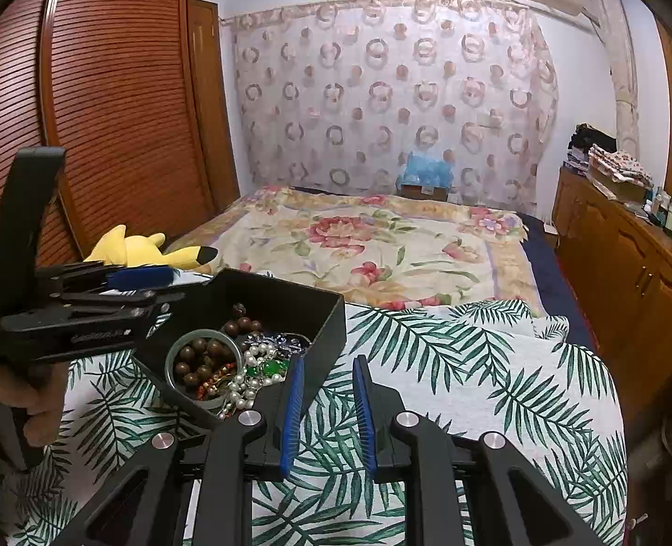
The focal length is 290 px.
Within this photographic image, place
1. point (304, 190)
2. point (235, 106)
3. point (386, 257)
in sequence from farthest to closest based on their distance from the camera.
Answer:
point (235, 106), point (304, 190), point (386, 257)

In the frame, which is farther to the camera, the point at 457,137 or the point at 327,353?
the point at 457,137

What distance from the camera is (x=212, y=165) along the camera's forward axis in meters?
1.285

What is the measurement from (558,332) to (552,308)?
0.608 feet

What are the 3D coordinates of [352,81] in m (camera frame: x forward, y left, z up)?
(1.635, -0.120, 1.307)

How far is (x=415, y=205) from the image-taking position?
4.123 feet

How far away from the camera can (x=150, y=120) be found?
0.853 metres

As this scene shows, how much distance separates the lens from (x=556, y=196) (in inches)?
60.41

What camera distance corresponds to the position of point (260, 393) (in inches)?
3.55

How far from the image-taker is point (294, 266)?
892mm

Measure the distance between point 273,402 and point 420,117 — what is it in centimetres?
200.2

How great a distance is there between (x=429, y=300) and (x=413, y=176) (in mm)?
1369

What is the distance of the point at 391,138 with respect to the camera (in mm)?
1795

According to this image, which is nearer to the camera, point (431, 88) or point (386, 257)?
point (386, 257)

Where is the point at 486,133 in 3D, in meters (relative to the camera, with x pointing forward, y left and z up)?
(1.536, -0.990, 0.938)

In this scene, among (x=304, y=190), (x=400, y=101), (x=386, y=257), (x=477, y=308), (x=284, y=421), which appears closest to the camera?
(x=284, y=421)

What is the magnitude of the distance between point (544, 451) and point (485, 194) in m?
1.946

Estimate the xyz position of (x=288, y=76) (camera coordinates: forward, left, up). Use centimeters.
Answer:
(170.4, 32.7, 143.8)

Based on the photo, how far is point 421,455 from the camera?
0.059 m

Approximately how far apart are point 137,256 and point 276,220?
2.206 ft

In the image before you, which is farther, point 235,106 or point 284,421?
point 235,106

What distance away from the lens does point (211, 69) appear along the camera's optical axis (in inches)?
63.88

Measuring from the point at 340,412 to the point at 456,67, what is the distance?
201.6cm
